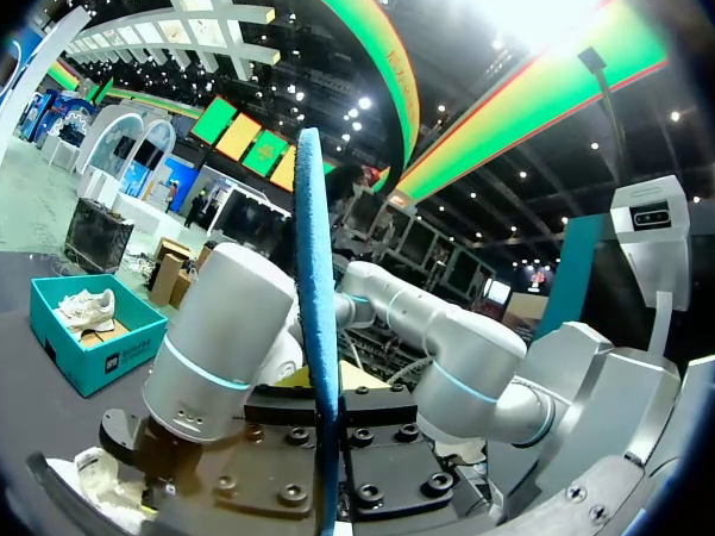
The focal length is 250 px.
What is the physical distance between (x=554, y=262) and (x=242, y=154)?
32.638 ft

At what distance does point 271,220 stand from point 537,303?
7632 millimetres

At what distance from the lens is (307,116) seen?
5815 millimetres

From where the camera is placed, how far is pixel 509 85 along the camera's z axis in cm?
236.4

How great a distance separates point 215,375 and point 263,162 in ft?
23.50

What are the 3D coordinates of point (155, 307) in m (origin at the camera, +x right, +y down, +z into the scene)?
(-2.270, 0.449, 2.145)

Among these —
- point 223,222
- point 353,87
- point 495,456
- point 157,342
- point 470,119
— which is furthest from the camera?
point 223,222

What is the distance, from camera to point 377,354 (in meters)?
2.40

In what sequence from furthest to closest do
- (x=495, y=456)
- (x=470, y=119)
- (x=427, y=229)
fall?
1. (x=470, y=119)
2. (x=427, y=229)
3. (x=495, y=456)

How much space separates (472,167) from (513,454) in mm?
5179

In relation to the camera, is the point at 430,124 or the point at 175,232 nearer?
the point at 175,232

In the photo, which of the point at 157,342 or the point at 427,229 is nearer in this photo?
the point at 157,342

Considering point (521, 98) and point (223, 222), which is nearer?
point (521, 98)

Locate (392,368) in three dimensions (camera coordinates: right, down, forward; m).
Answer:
(0.363, 1.028, 2.431)

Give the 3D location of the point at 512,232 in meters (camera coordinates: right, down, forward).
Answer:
(4.708, -1.064, 6.570)

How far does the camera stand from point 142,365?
490mm

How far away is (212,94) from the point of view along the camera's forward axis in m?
5.18

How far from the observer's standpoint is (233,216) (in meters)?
5.94

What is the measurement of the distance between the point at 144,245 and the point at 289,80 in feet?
16.28

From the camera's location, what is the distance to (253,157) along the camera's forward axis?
6.09 m

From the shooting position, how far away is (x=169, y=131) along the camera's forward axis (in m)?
3.83

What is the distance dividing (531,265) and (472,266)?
243.74 inches

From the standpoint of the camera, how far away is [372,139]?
588.0 cm
